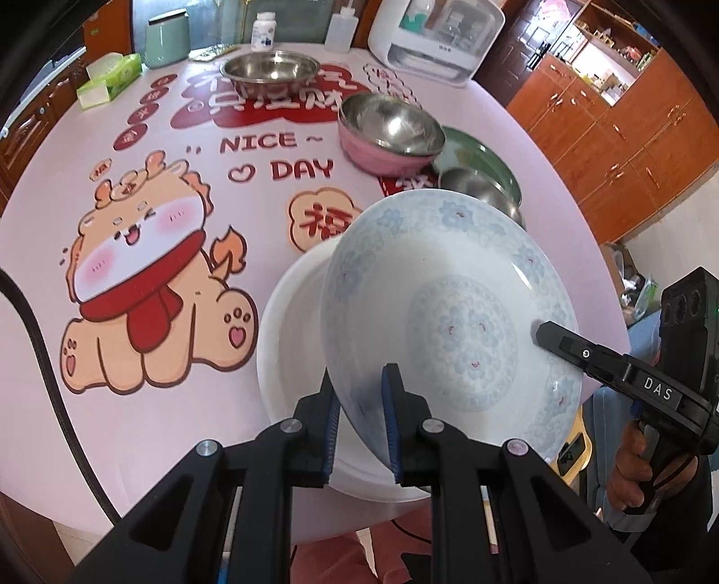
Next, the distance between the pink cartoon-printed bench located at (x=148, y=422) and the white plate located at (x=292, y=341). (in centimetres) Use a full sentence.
The vector from the pink cartoon-printed bench located at (x=148, y=422) to the white plate located at (x=292, y=341) has a length of 13.7 centimetres.
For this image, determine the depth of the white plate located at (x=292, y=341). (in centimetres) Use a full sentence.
In camera coordinates, the white plate located at (x=292, y=341) has a depth of 19.7 centimetres.
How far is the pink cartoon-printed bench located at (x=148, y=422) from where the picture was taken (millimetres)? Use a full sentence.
From where the picture was taken, the pink cartoon-printed bench located at (x=148, y=422) is about 152 millimetres away.
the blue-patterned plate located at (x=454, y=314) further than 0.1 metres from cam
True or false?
True
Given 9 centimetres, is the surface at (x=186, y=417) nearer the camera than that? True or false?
False
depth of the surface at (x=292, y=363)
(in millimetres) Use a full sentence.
The surface at (x=292, y=363) appears at a camera distance of 192 millimetres.
